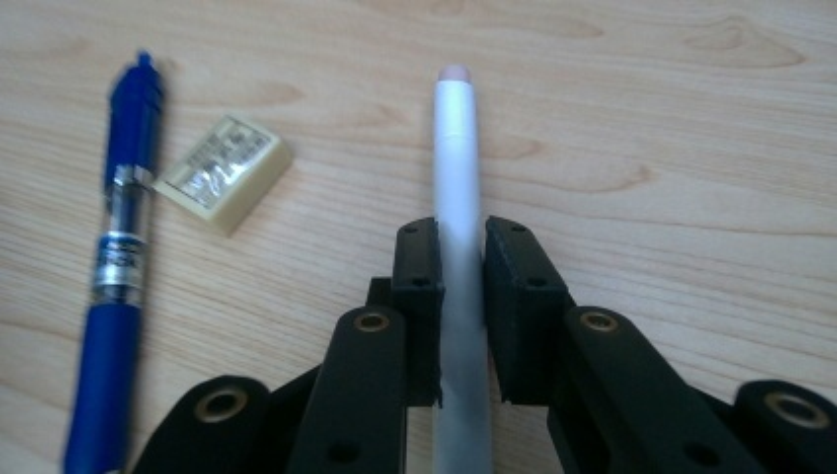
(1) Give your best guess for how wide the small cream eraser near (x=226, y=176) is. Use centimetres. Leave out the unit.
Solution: 3.2
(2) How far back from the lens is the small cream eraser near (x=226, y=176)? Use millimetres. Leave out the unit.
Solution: 121
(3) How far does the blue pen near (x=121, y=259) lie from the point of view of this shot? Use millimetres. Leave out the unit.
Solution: 115
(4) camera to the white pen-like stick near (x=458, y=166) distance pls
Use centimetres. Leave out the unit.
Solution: 10.5
